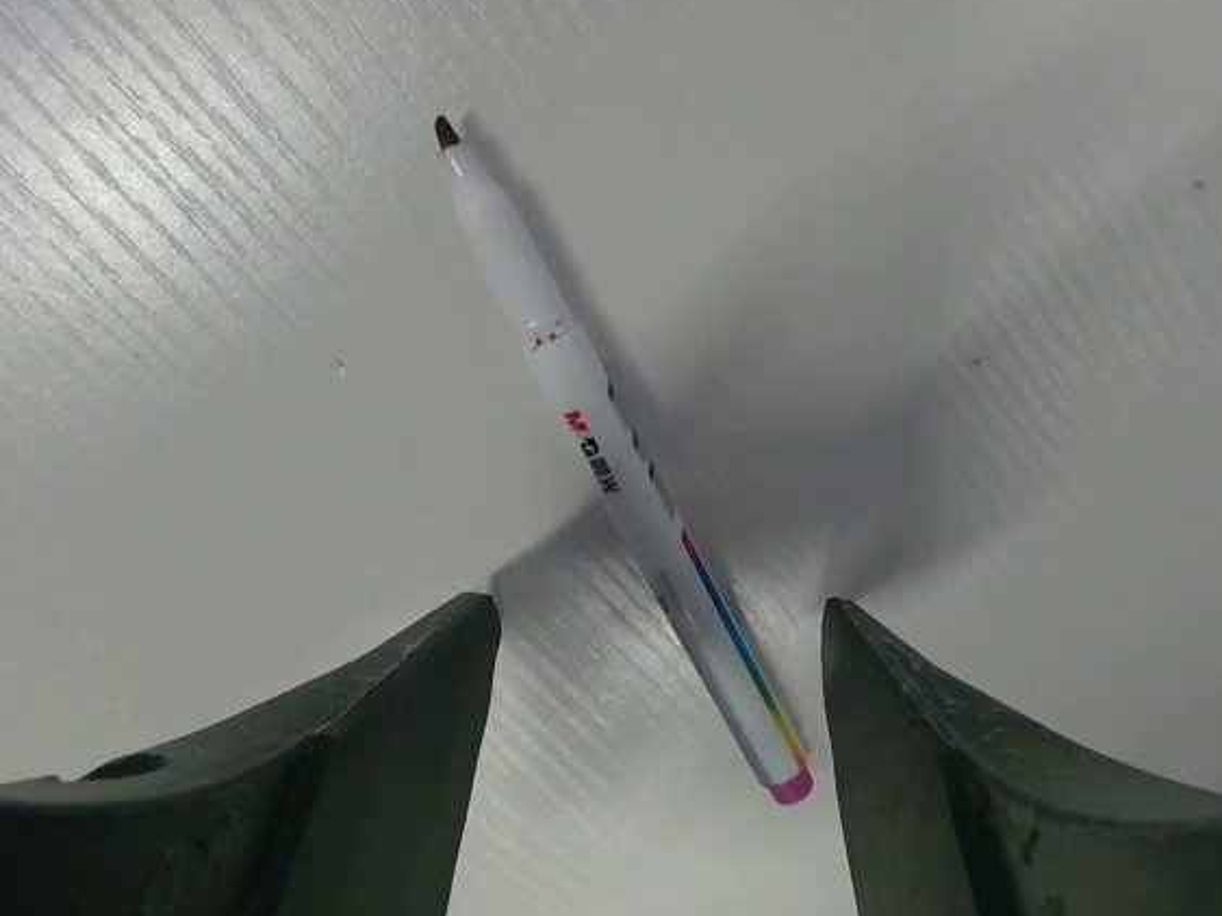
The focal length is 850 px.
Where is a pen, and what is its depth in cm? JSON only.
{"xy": [567, 365], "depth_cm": 12.9}
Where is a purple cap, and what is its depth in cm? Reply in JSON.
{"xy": [788, 793], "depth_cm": 16.5}
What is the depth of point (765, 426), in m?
0.139
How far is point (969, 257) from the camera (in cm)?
12.8
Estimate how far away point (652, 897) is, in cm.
18.7
